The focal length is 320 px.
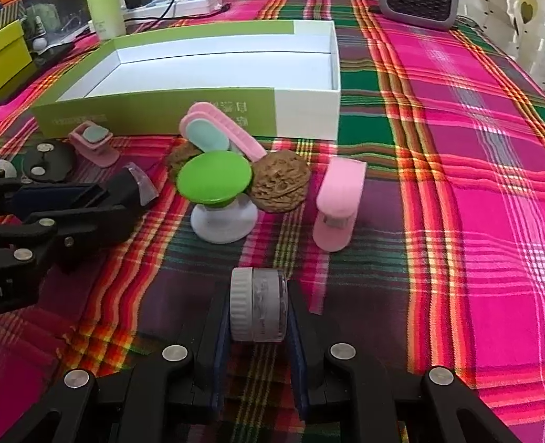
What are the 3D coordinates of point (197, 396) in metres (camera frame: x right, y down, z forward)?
(-0.017, 0.042, 0.067)

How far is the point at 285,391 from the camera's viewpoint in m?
0.107

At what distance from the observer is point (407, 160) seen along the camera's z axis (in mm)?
179

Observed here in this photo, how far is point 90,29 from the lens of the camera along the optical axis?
19.84 inches

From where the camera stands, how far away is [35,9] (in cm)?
42.8

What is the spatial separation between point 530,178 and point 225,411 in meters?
0.224

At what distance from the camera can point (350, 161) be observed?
15.2 centimetres

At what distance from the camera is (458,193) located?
0.530 ft

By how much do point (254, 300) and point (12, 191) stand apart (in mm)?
136

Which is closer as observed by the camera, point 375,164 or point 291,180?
point 291,180

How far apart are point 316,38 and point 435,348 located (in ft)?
0.908

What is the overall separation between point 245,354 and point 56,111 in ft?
0.735

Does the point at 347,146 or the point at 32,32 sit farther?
the point at 32,32

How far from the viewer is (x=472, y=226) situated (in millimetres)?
146

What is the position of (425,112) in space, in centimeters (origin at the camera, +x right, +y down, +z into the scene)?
(11.6, -8.1, 21.5)

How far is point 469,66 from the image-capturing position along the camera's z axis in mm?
279

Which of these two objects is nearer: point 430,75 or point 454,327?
point 454,327

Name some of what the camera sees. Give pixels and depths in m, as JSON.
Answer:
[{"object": "bike light", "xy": [136, 185], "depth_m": 0.155}, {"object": "small round jar", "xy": [259, 304], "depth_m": 0.106}]
